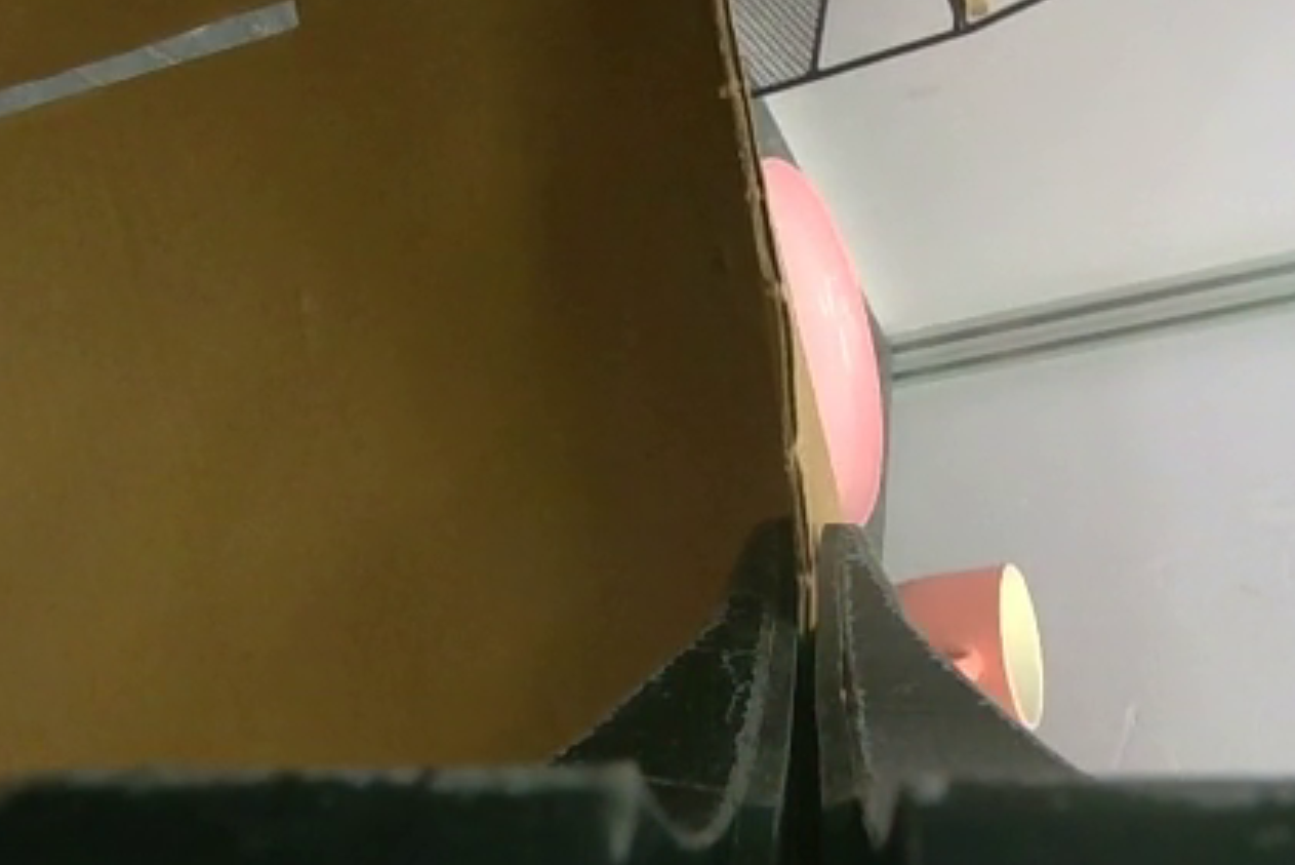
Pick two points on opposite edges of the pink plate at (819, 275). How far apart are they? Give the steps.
True size: about 18.8 cm
Edges: (794, 166), (876, 498)
Size in pixels = sqrt((876 - 794)^2 + (498 - 166)^2) = 342 px
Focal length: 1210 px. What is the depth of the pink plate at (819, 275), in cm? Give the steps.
Distance = focal length * true size / size in pixels = 1210 * 18.8 / 342 = 66.5 cm
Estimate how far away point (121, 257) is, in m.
0.171
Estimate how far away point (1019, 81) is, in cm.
72.8
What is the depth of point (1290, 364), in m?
0.781
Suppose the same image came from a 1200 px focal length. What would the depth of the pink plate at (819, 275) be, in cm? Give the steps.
Distance = focal length * true size / size in pixels = 1200 * 18.8 / 342 = 66.0 cm
